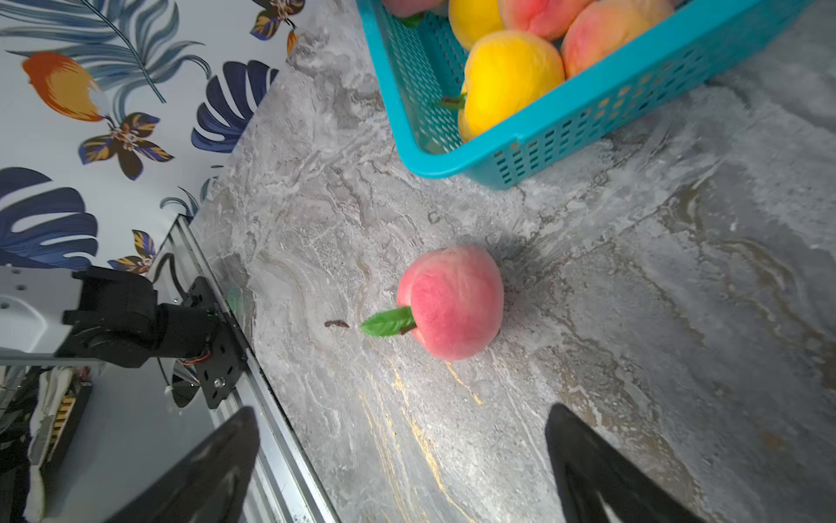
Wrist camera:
What horizontal direction, left or right, takes the basket at (695, 29) to the green leaf at (384, 324) in this picture?
[A] left
[B] right
Answer: [A] left
Imagine the robot picked up the basket at (695, 29) and placed it at the green leaf at (384, 324). Would it have moved the object closer to the camera or farther from the camera?
[A] closer
[B] farther
Answer: [B] farther
Which direction in the image, down or up, should the basket at (695, 29) be moved toward the green leaf at (384, 324)?
[A] down
[B] up
Answer: [A] down
